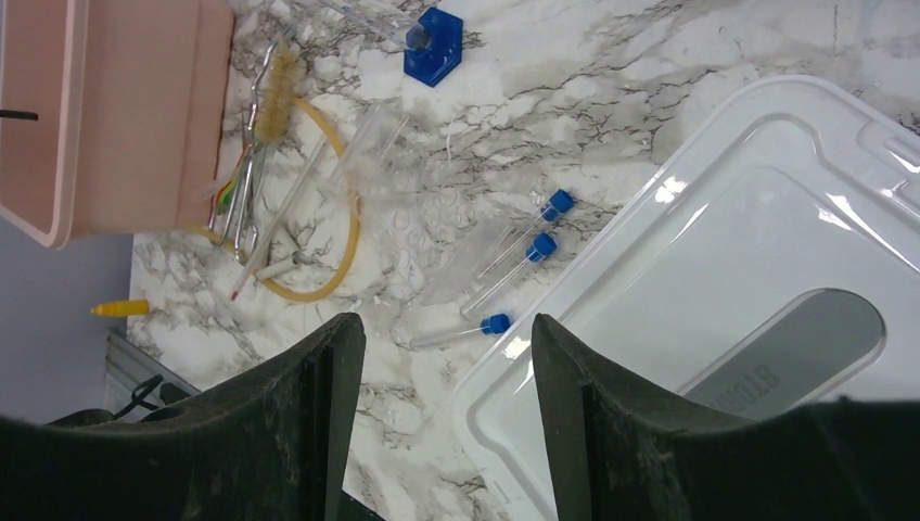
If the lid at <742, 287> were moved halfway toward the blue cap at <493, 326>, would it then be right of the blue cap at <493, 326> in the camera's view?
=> Yes
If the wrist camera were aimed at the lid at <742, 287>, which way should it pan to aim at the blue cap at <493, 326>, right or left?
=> Left
